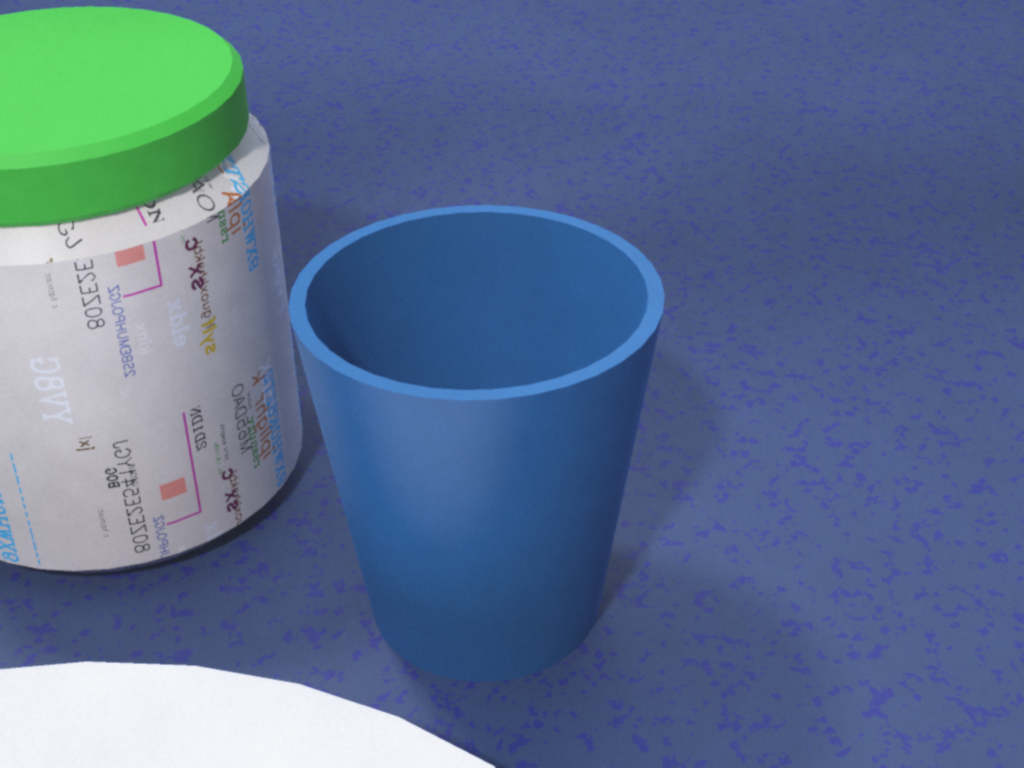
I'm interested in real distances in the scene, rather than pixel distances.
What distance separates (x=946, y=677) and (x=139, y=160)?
18.9cm

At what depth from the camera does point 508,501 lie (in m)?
0.260

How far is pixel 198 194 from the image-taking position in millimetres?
288

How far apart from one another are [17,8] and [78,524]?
381mm

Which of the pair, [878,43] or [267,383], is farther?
[878,43]

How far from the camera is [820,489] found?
345mm

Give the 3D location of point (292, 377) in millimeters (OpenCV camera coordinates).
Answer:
(-51, -2, 338)

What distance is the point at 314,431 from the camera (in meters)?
0.366

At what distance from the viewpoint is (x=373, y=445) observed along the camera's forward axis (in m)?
0.257

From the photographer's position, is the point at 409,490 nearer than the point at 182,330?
Yes

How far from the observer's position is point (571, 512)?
26.9 centimetres

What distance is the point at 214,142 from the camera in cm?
28.8

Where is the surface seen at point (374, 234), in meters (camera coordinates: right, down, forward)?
(-0.027, -0.030, 0.291)

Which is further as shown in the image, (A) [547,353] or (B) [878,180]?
(B) [878,180]

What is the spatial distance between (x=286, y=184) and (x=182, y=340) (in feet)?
0.635

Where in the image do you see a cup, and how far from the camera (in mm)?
[486,470], 254 mm

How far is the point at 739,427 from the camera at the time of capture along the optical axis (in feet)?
1.198

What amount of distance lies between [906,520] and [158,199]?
0.593 feet
